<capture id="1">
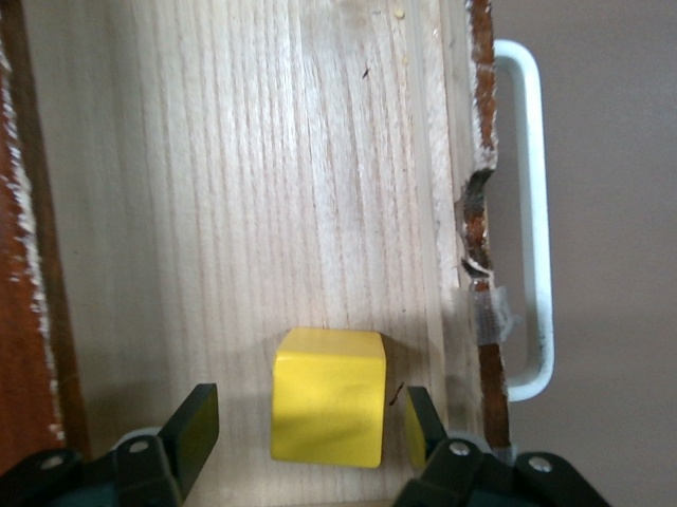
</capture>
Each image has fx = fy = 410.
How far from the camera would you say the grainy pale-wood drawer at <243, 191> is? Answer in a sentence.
Its depth is about 8.8 inches.
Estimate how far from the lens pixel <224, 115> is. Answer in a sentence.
I'd estimate 8.7 inches.
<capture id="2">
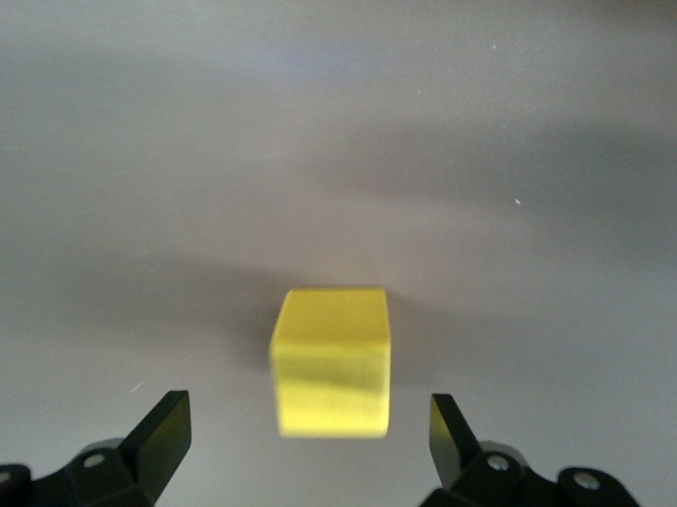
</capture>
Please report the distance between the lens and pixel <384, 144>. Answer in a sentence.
I'd estimate 7.2 inches.
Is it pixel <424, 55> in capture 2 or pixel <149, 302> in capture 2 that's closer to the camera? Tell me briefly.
Going with pixel <424, 55> in capture 2.
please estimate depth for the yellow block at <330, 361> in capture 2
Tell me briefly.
Estimated at 6.6 inches.
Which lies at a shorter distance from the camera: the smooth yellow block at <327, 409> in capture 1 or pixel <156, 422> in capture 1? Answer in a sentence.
The nearer one is the smooth yellow block at <327, 409> in capture 1.
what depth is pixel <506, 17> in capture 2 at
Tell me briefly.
6.4 inches or so.
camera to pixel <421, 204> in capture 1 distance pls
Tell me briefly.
About 7.8 inches from the camera.
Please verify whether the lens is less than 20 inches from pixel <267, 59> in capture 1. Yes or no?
yes
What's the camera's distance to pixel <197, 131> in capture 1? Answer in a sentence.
It's about 8.7 inches away.
